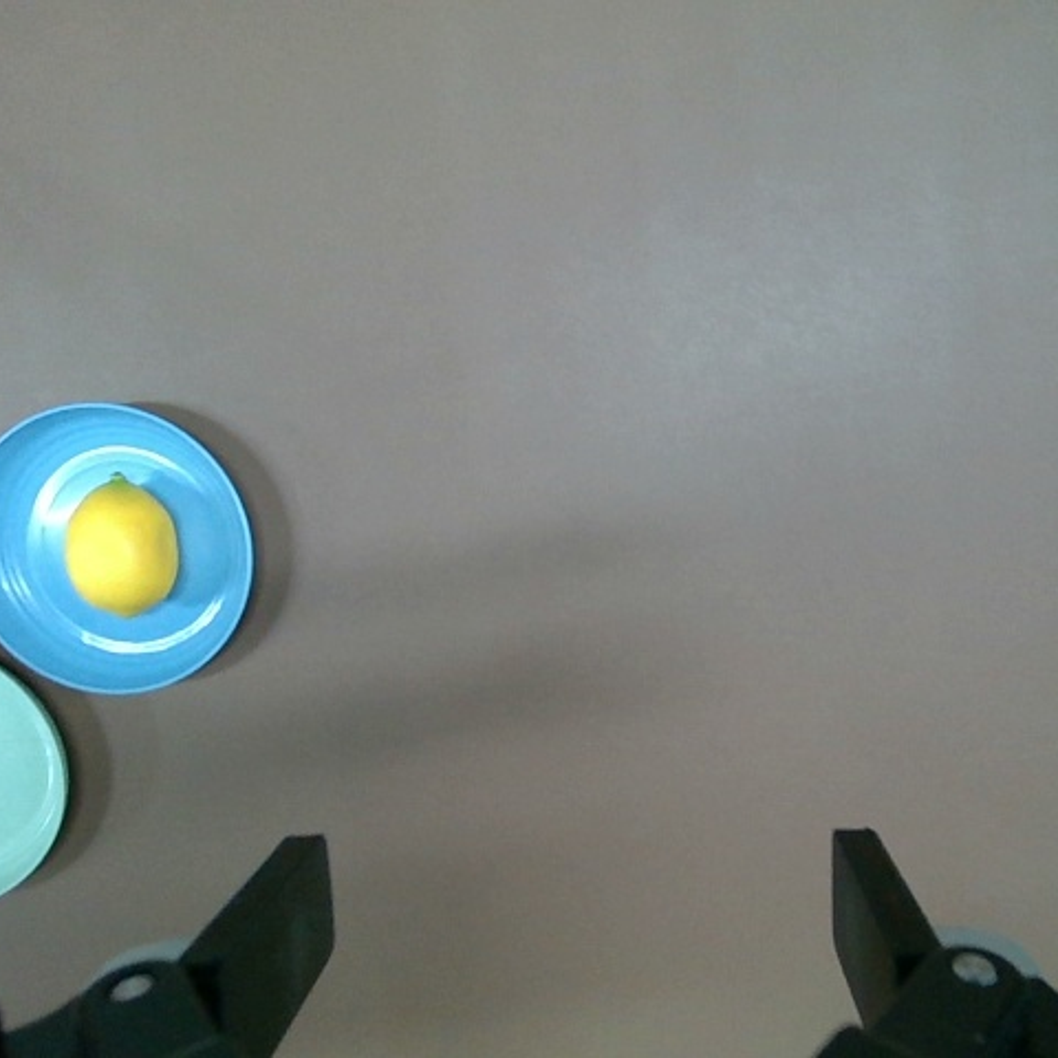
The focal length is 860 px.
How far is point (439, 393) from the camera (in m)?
0.57
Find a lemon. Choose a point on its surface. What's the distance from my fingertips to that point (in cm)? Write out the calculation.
Where the fingertips would meet: at (583, 843), depth: about 16.4 cm
Lemon: at (122, 549), depth: about 53.2 cm
Ahead = object depth - fingertip depth = 53.2 - 16.4 = 36.8 cm
Right of the fingertips: about -31.4 cm
Down from the fingertips: about -4.9 cm
Straight-line distance = sqrt(ahead^2 + right^2 + down^2) = sqrt(36.8^2 + (-31.4)^2 + (-4.9)^2) = 48.6 cm
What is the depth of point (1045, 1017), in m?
0.10
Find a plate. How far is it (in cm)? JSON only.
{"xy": [7, 596], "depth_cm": 58.3}
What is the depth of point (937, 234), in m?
0.56
